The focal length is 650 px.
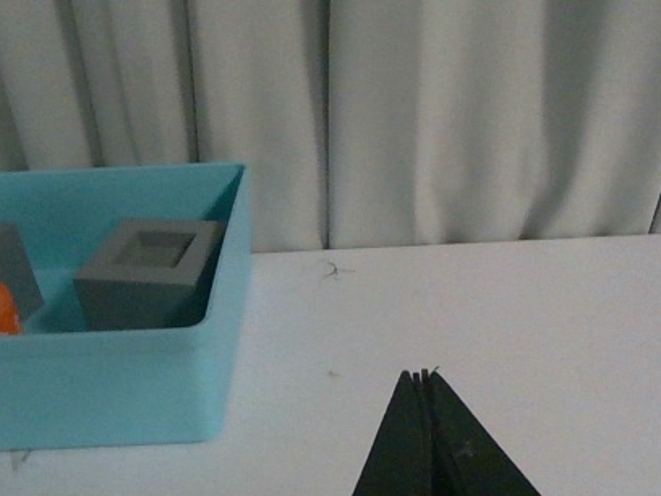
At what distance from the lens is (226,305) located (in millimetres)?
429

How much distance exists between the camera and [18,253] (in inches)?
20.79

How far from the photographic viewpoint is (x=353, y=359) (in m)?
0.503

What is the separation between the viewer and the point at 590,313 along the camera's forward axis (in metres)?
0.541

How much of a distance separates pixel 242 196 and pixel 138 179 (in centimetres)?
10.7

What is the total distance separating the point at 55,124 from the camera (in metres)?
0.552

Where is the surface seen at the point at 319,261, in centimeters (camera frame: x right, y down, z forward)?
(-1.0, 1.3, 62.1)

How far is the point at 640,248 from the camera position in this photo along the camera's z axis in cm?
61.9

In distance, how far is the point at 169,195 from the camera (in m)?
0.577

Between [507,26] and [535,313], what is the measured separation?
0.780 feet

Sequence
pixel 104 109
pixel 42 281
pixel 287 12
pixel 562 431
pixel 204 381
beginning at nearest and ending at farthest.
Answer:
pixel 204 381 → pixel 562 431 → pixel 287 12 → pixel 104 109 → pixel 42 281

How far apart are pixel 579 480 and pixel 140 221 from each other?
0.376 metres

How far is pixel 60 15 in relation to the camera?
0.511m

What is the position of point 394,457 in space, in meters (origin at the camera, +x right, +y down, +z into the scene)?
(0.008, 0.025, 0.078)

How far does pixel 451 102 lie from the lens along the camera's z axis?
55.2 centimetres

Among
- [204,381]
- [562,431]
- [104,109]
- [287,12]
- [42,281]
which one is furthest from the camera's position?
[42,281]

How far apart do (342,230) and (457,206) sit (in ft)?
0.371

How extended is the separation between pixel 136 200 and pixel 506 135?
0.334m

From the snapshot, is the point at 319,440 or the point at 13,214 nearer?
the point at 319,440

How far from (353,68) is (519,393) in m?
0.281

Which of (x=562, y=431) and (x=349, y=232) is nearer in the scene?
(x=562, y=431)

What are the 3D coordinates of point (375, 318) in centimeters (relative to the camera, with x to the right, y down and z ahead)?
(3.8, 5.9, 54.4)

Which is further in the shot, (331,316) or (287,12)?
(331,316)
